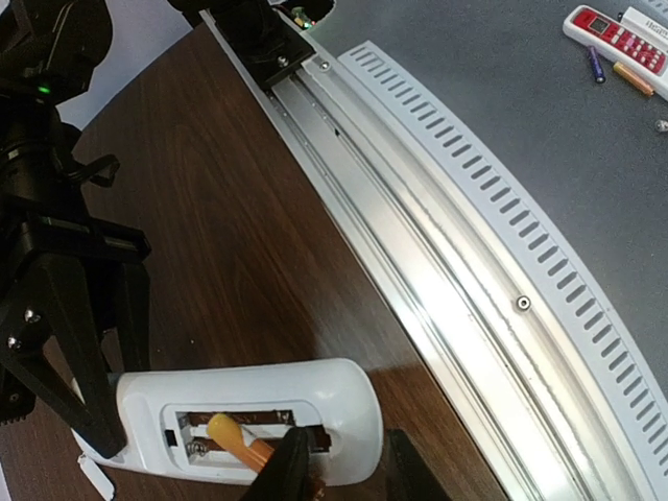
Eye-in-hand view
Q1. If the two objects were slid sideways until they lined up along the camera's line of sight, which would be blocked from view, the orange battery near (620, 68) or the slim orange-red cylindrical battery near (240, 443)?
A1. the orange battery

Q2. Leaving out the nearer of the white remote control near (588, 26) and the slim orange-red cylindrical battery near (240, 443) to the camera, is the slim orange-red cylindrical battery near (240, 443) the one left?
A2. no

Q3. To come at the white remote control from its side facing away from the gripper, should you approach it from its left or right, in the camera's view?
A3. right

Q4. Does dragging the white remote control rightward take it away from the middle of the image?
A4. yes

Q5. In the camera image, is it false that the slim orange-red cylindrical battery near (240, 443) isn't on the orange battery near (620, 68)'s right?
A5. no

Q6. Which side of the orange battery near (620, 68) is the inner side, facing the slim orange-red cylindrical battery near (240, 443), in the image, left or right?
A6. left

